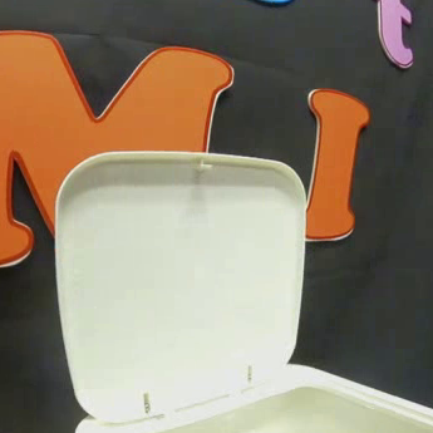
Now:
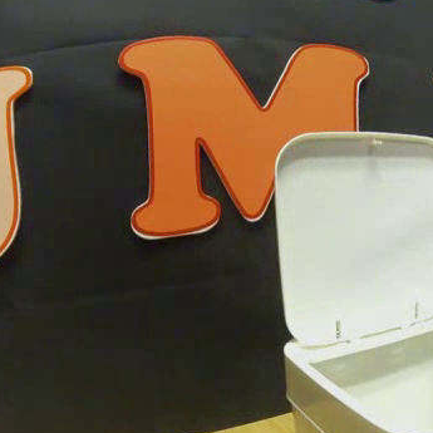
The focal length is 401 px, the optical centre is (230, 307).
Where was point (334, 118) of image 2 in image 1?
[180, 134]
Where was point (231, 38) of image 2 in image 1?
[80, 36]
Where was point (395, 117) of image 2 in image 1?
[253, 136]
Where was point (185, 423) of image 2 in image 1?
out of view
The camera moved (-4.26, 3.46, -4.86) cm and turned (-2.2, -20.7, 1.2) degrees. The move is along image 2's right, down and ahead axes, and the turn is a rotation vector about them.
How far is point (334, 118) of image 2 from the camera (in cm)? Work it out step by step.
In image 1: (180, 134)
Lens distortion: too large to triangulate
Depth by eye ~ 39.3 cm
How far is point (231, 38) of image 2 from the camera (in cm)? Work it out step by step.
In image 1: (80, 36)
Lens distortion: too large to triangulate
Depth by eye ~ 33.7 cm
